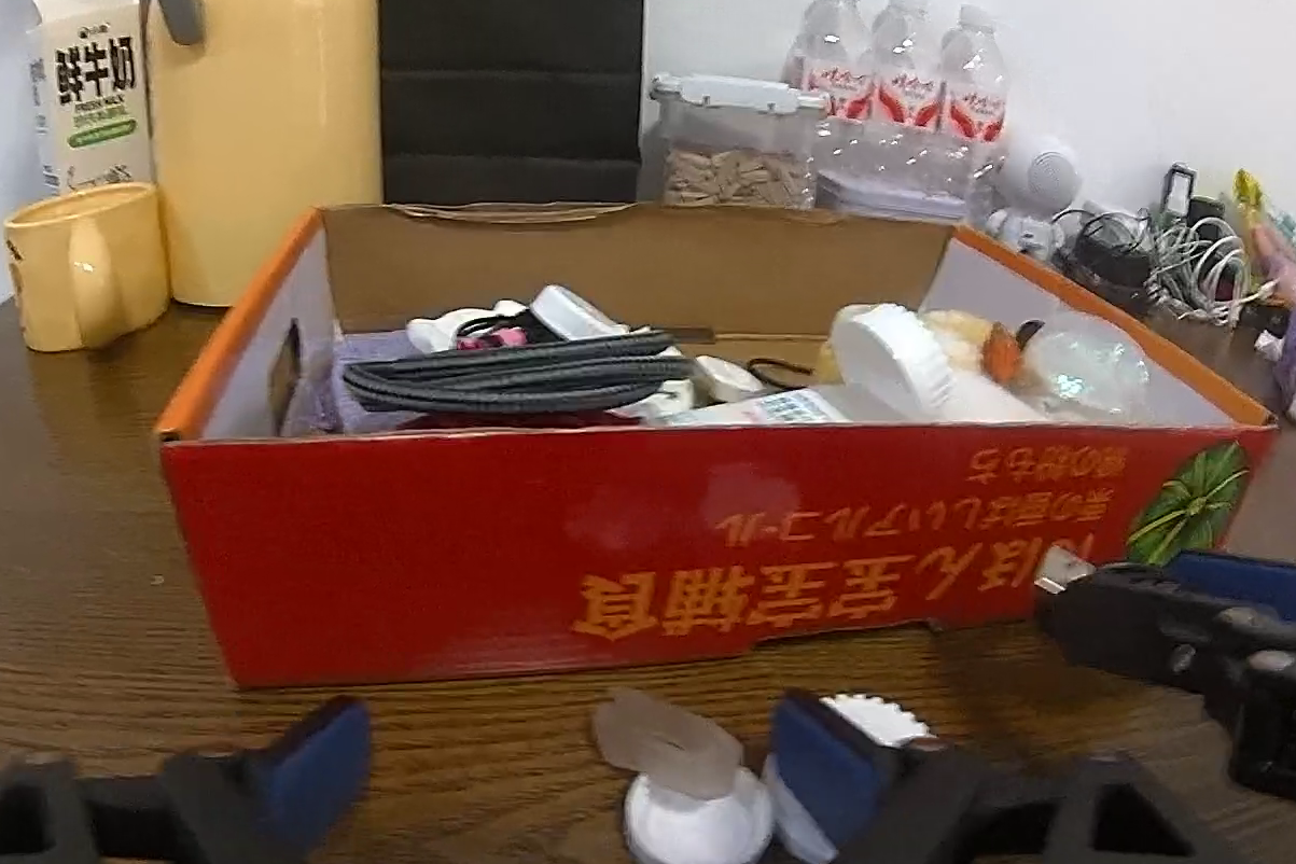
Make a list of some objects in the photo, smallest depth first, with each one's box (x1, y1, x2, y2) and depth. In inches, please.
1. translucent plastic piece: [594, 688, 742, 800], 6.5 in
2. red cardboard box: [158, 206, 1274, 686], 6.6 in
3. translucent plastic piece: [1018, 312, 1152, 424], 9.3 in
4. yellow mug: [4, 183, 169, 352], 13.0 in
5. clear plastic food container: [651, 74, 826, 209], 19.7 in
6. clear plastic water bottle: [942, 5, 1009, 144], 21.6 in

